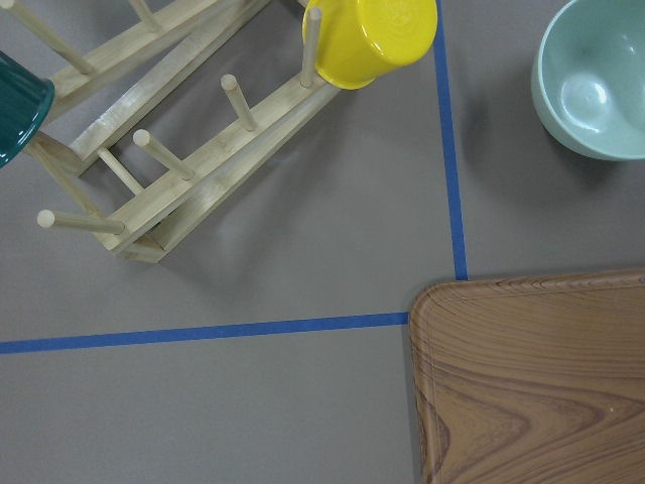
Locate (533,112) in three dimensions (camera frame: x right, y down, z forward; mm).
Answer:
(179, -113, 398)

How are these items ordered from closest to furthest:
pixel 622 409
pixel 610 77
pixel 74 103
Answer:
pixel 74 103 → pixel 622 409 → pixel 610 77

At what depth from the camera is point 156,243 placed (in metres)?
0.37

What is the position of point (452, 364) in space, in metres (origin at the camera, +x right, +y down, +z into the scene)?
(0.101, 0.094, 0.367)

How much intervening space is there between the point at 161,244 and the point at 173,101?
0.410 ft

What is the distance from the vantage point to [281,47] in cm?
40.4

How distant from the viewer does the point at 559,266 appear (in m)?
0.39

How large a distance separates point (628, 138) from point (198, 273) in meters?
0.37

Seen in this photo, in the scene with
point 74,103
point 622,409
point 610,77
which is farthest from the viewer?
point 610,77

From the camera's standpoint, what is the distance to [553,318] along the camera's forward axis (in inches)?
14.53

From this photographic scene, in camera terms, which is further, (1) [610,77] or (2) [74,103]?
(1) [610,77]

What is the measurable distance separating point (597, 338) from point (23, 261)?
0.47 metres

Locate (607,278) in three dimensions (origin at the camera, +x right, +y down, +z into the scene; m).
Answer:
(0.226, 0.027, 0.373)

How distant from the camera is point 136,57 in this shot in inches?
13.14

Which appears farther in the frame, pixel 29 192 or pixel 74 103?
pixel 29 192

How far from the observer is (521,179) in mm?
393

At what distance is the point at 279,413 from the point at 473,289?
18.4 cm

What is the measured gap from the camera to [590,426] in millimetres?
361

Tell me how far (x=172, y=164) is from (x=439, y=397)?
0.26m

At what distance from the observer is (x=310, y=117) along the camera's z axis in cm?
39.3

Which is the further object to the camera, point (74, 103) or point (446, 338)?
point (446, 338)

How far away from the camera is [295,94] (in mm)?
345

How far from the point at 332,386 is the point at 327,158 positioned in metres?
0.19
